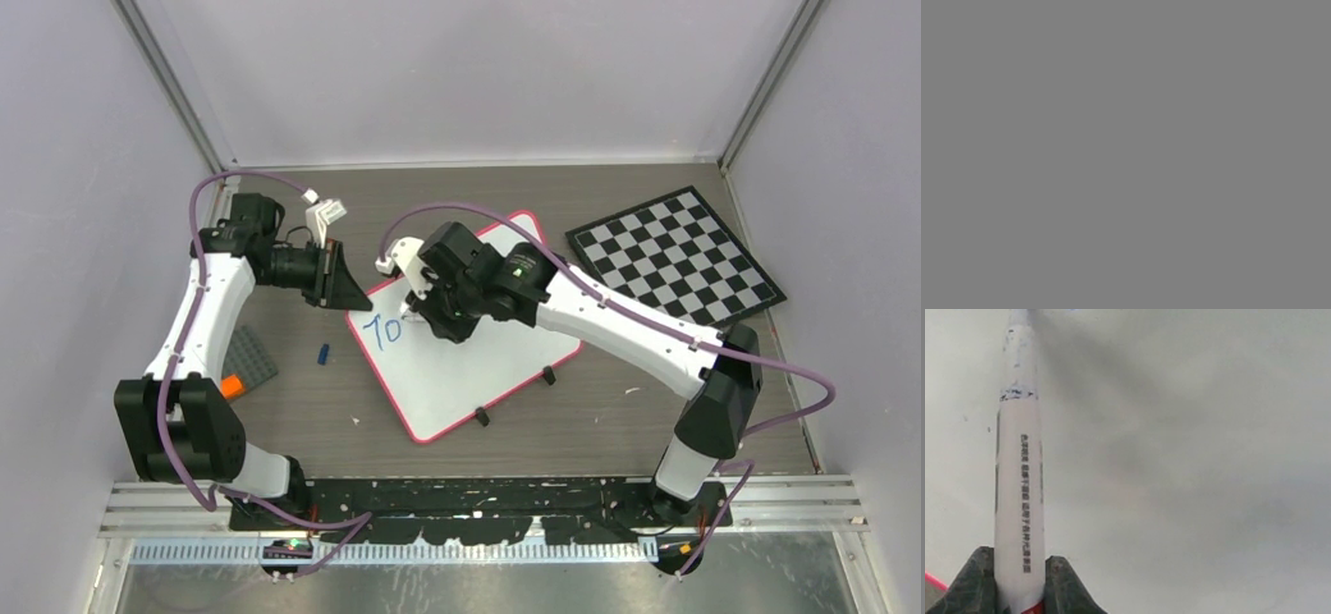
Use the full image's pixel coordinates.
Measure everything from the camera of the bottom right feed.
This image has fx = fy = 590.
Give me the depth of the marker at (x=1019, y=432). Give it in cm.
about 12.6 centimetres
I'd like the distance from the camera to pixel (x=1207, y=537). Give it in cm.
about 20.1 centimetres
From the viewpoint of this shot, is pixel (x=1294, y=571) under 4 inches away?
nope
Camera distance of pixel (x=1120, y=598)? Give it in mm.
about 246 millimetres
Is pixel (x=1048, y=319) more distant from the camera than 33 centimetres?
nope
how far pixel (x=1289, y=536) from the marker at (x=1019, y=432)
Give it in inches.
about 3.9 inches
